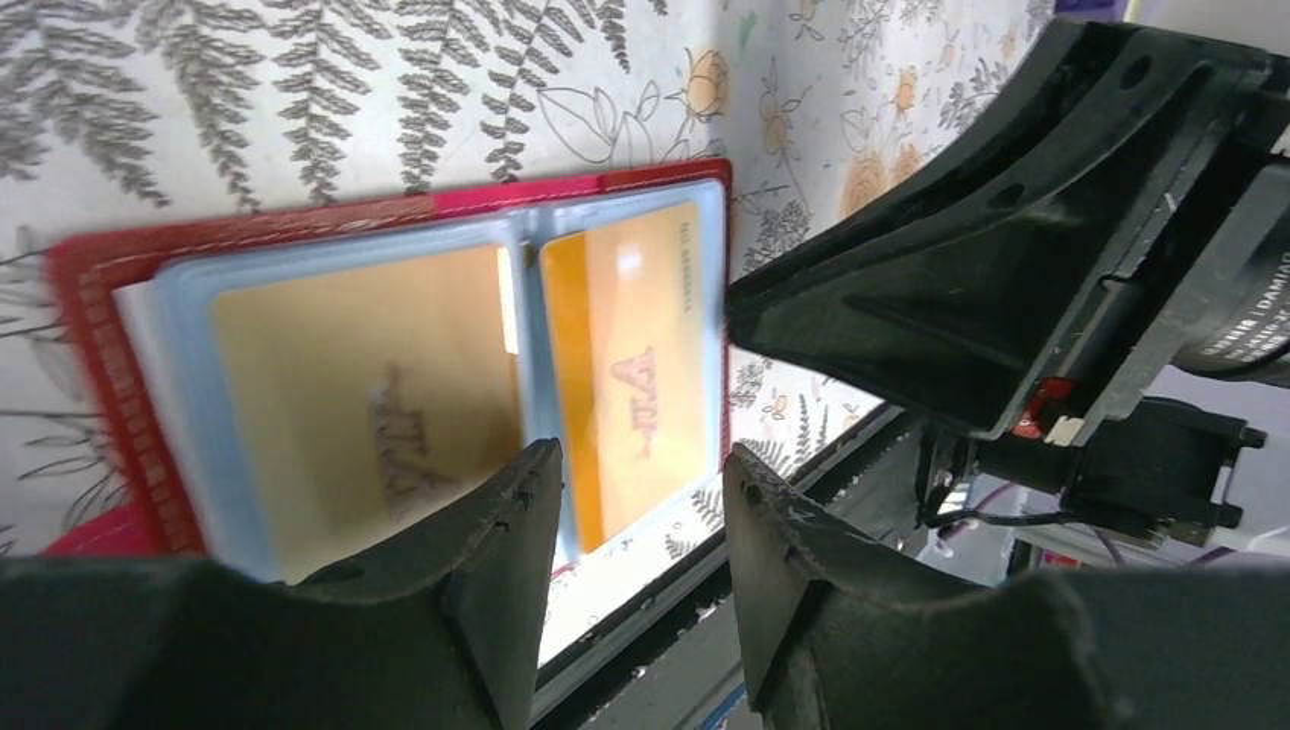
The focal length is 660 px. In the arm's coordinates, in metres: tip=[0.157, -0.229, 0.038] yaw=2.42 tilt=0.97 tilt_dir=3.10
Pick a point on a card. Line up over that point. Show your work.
Card: at (629, 318)
Where the gripper would land: (574, 428)
Offset right in the image ≈ 0.018 m
Offset up in the image ≈ 0.025 m
Image right, in the arm's axes = (cos(yaw), sin(yaw)) = (cos(2.42), sin(2.42)) = (-0.751, 0.661)
Image up, in the arm's axes = (-sin(yaw), cos(yaw)) = (-0.661, -0.751)
Move = offset right × image right + offset up × image up = 0.018 × (-0.751, 0.661) + 0.025 × (-0.661, -0.751) = (-0.030, -0.007) m
Target = tip + move = (0.157, -0.229) + (-0.030, -0.007) = (0.127, -0.236) m
Distance to move = √((-0.030)² + (-0.007)²) = 0.031 m
Lined up to begin with (within 0.02 m)? 0.031 ≥ 0.02, so no
